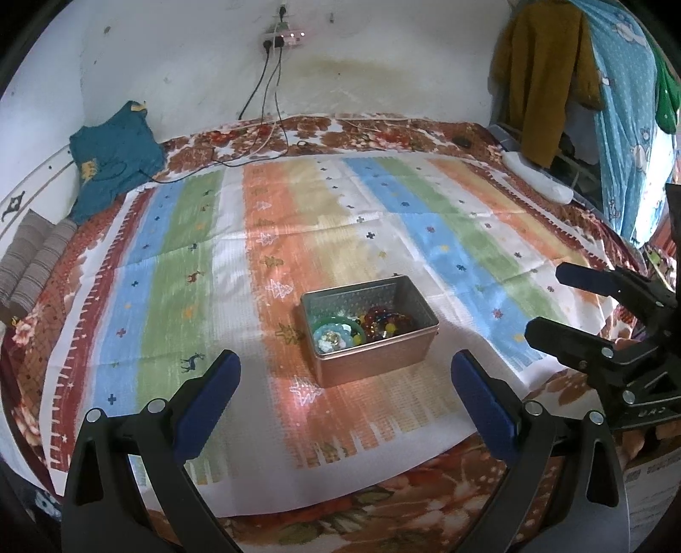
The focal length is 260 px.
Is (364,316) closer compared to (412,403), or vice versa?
(412,403)

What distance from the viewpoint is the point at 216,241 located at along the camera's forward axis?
45.0 cm

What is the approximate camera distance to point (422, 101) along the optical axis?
3.446 ft

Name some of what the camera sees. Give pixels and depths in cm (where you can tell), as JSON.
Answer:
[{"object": "small ornament", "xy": [339, 334], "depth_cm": 33.8}, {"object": "white power strip", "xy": [538, 178], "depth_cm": 83.1}, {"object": "copper-coloured metal tin", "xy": [374, 362], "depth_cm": 27.4}, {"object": "floral blanket", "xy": [417, 502]}, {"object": "teal garment", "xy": [112, 166]}, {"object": "striped cloth", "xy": [341, 238], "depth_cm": 48.8}]

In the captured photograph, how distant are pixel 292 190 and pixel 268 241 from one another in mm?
210

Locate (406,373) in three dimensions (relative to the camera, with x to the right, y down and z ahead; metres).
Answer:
(0.074, 0.112, 0.297)

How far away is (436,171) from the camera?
2.655ft

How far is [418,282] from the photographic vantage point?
407mm

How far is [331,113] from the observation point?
3.305 ft

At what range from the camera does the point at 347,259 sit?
44.8 cm

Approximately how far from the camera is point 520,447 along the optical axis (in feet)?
0.167

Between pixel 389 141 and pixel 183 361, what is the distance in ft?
3.373

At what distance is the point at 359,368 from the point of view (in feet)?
0.897

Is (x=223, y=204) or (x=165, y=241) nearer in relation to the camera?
(x=165, y=241)

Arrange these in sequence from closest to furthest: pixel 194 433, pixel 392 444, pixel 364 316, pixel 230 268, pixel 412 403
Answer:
pixel 194 433, pixel 392 444, pixel 412 403, pixel 364 316, pixel 230 268

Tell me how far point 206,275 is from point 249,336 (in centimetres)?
15.1

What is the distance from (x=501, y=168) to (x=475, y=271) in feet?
2.805

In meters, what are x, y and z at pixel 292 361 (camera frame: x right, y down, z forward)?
(-0.064, 0.097, 0.300)
